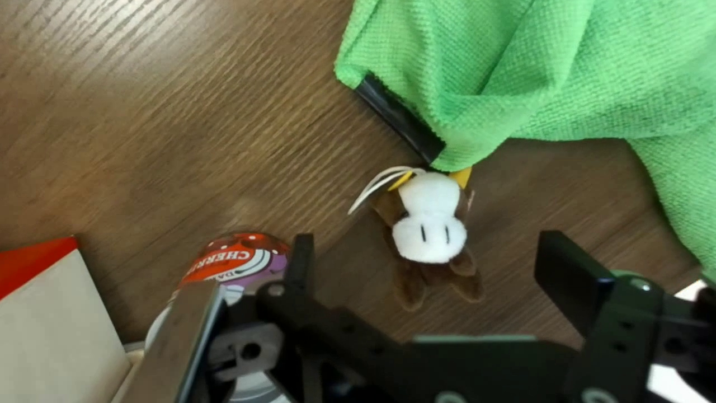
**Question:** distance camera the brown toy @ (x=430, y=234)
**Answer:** 18.8 cm

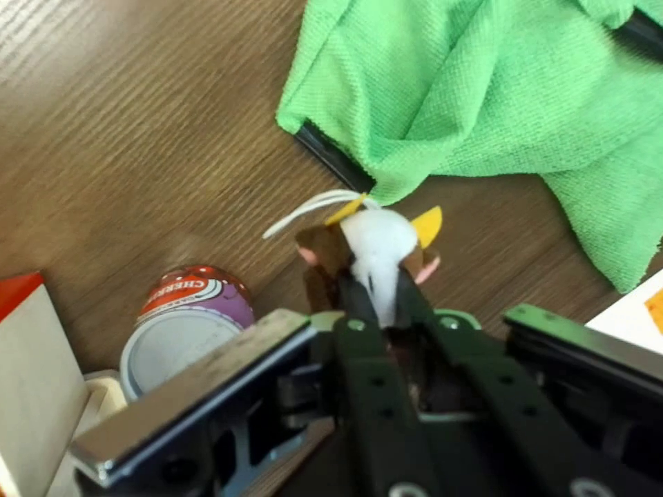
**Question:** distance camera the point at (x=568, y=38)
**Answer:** 23.8 cm

